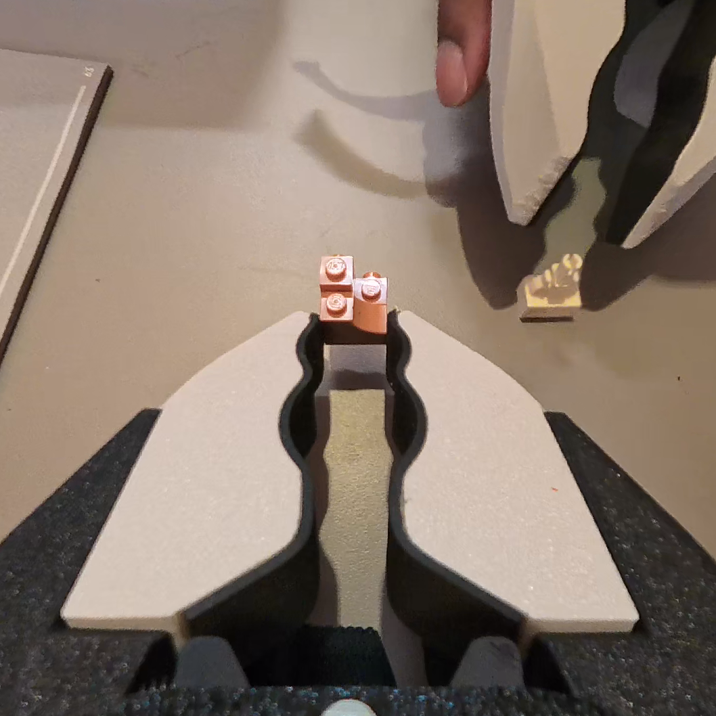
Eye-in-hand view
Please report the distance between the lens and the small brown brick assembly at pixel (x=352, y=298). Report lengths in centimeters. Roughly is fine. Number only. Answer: 13
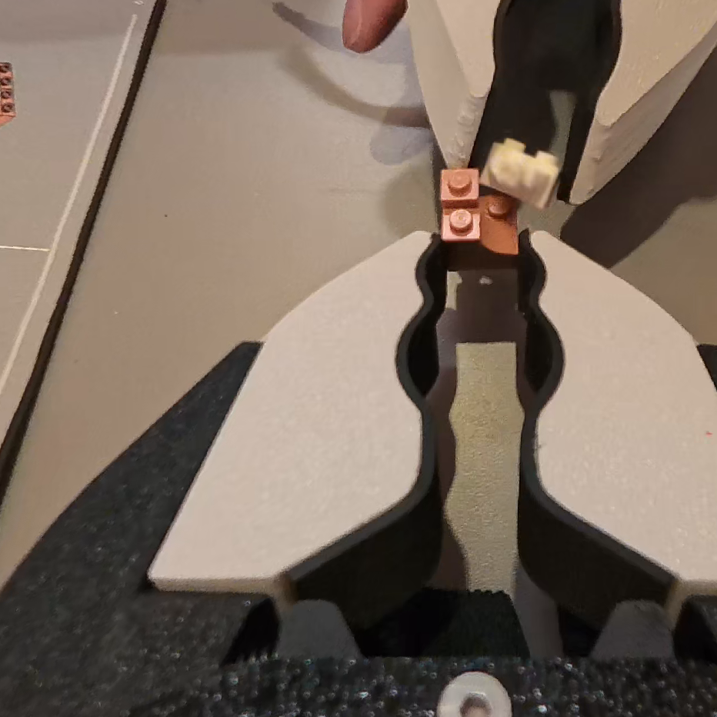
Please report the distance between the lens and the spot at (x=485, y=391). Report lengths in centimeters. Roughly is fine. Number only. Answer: 16
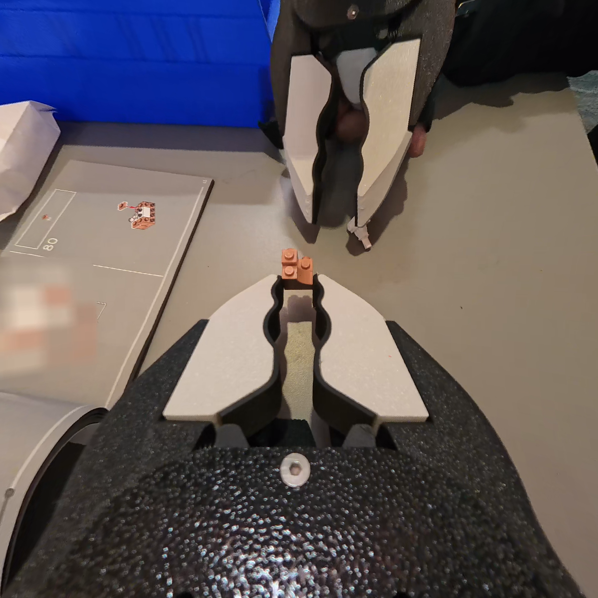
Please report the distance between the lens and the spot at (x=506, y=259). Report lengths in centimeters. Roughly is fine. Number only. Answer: 18
